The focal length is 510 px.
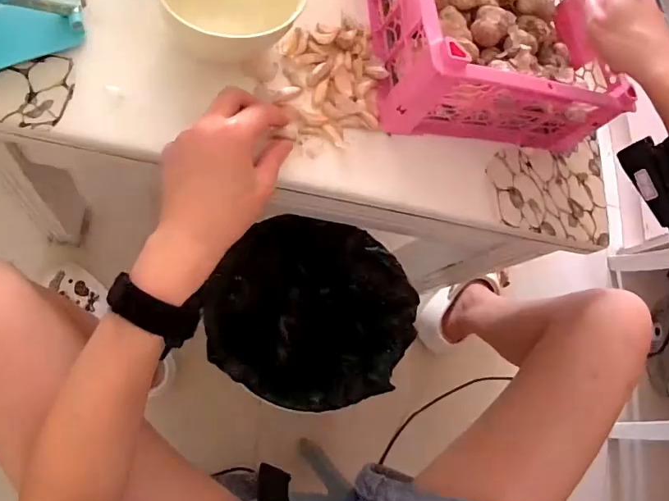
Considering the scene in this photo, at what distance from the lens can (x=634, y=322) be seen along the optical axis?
459mm

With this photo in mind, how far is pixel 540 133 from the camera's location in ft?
1.51

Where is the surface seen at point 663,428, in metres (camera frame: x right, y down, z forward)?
(0.776, 0.451, 0.971)

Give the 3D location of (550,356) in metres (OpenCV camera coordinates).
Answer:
(0.229, 0.117, 0.497)

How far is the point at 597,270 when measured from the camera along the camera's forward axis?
1155 millimetres

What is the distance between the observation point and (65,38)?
1.104ft

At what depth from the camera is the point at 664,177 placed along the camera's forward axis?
308 millimetres

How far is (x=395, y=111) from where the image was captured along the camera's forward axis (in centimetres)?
40.3

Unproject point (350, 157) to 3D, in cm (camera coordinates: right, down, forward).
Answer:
(1.3, -7.6, 40.8)

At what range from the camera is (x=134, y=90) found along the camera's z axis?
0.36 meters

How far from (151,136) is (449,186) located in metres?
0.25

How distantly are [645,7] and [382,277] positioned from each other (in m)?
0.43

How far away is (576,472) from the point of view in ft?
1.44

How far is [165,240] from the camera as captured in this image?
0.30m
